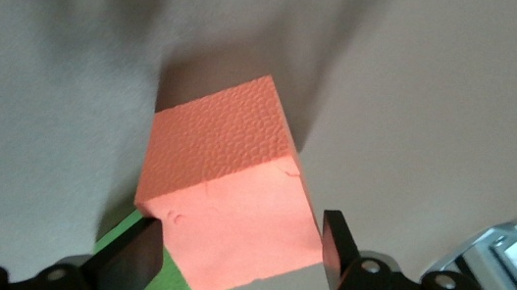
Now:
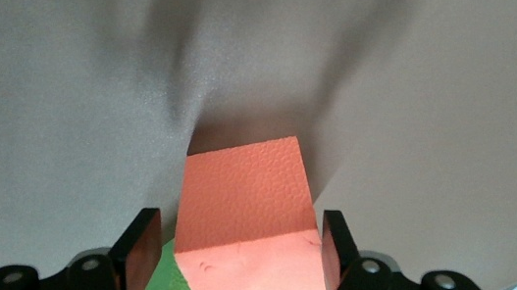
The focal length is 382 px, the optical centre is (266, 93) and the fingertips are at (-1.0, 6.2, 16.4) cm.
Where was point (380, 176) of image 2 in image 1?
[363, 125]
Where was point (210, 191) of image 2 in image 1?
[177, 139]
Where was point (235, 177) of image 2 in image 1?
[205, 122]
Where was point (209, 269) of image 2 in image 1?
[179, 220]
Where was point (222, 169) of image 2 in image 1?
[191, 118]
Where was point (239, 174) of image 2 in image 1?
[209, 119]
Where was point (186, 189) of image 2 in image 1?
[153, 142]
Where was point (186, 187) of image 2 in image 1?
[153, 140]
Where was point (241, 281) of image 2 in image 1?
[219, 230]
